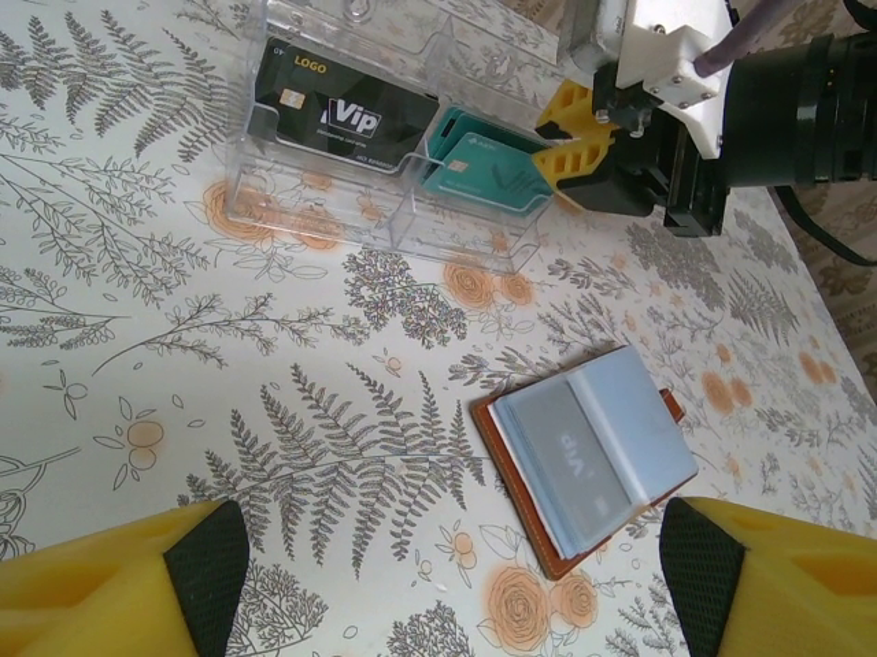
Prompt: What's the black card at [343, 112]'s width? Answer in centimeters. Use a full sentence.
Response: The real width of the black card at [343, 112] is roughly 4.7 cm.

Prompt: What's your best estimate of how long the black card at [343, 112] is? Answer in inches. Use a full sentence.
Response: In the real world, the longest dimension of the black card at [343, 112] is about 3.7 in.

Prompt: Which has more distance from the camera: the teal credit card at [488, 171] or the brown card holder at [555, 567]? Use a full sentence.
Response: Of the brown card holder at [555, 567] and the teal credit card at [488, 171], the one sitting further away is the teal credit card.

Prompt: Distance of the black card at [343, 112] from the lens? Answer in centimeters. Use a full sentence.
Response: The range from the camera to the black card at [343, 112] is 28.0 cm.

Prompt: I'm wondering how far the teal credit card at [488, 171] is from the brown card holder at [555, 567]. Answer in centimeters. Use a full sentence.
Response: The estimated distance from the teal credit card at [488, 171] to the brown card holder at [555, 567] is 23.7 cm.

